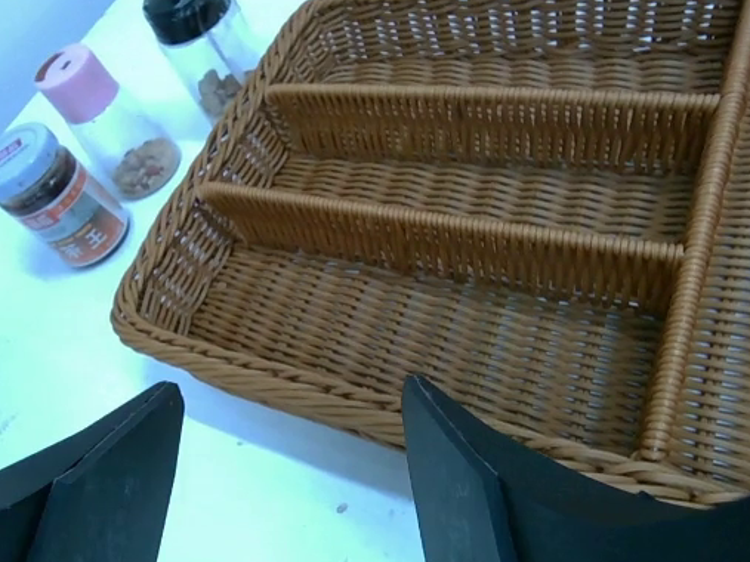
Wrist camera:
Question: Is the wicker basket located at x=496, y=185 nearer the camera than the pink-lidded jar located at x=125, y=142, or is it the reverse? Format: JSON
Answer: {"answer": "wicker basket"}

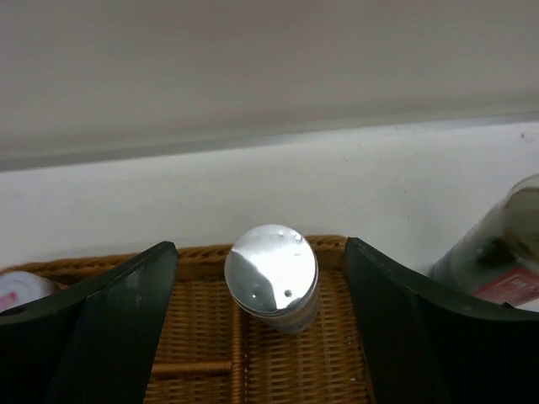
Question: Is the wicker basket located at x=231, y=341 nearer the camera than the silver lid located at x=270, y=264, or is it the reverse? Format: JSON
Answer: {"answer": "silver lid"}

